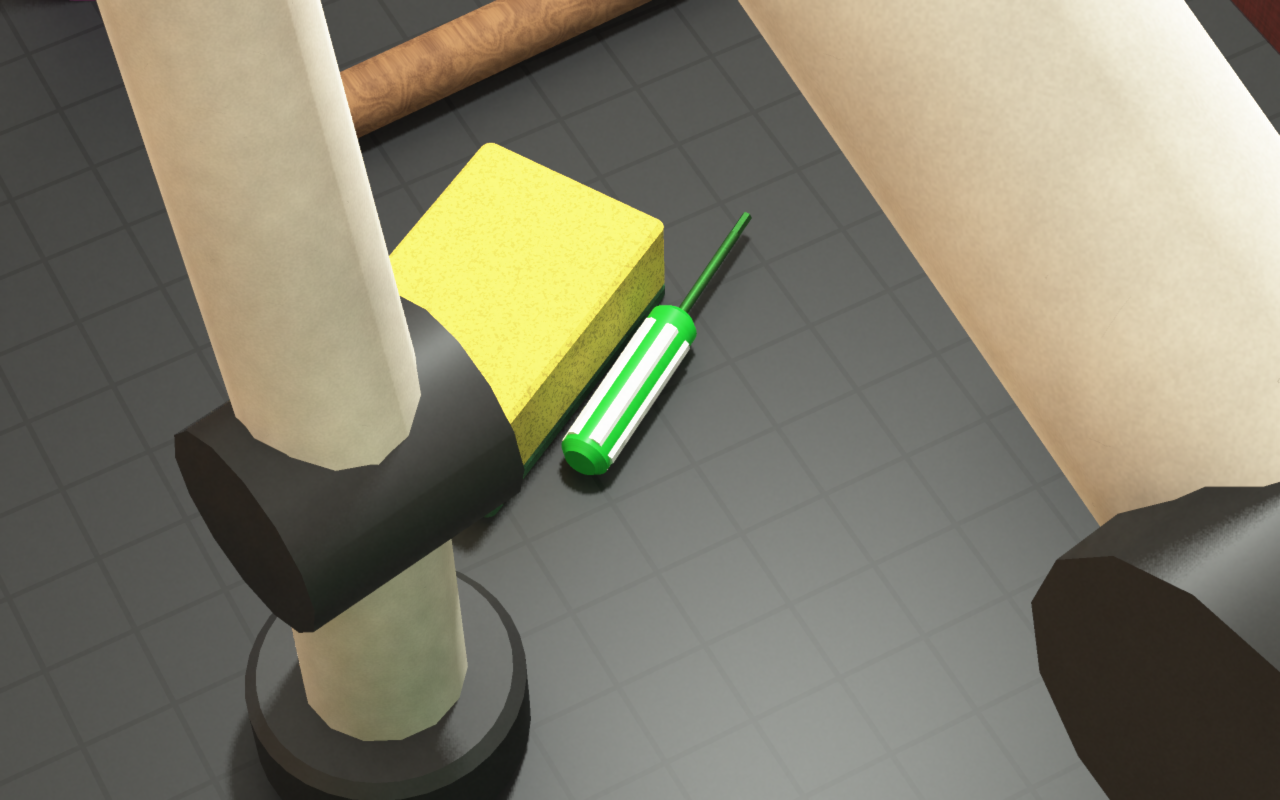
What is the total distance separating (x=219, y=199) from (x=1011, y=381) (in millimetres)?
363

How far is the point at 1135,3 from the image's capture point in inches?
16.34

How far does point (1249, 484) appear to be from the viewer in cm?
40.4

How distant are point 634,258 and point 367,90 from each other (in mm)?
135

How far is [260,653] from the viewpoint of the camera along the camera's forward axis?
37.51 inches

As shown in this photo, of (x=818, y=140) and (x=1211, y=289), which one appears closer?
(x=1211, y=289)

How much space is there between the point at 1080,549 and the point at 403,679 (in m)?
0.515

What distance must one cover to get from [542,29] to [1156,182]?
73.6 cm

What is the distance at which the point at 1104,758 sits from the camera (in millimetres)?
437

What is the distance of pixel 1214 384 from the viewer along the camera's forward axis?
0.405 meters

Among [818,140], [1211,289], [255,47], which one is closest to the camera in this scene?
[1211,289]

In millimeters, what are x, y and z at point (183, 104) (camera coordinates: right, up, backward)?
(-109, 71, -731)

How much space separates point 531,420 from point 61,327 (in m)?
0.181

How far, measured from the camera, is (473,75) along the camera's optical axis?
1122 millimetres

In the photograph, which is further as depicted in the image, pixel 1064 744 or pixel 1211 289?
pixel 1064 744

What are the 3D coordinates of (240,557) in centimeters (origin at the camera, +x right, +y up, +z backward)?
(-11.3, -4.5, -86.3)

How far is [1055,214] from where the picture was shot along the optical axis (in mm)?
409

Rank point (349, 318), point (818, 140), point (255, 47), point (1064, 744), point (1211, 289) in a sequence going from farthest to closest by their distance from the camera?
1. point (818, 140)
2. point (1064, 744)
3. point (349, 318)
4. point (255, 47)
5. point (1211, 289)

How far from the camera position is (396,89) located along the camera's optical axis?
3.637 ft

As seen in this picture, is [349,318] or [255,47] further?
[349,318]

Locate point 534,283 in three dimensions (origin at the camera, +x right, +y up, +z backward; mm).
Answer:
(-36, 39, -1031)

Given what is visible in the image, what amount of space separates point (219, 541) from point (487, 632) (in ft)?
0.377

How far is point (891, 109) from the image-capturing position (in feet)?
1.372
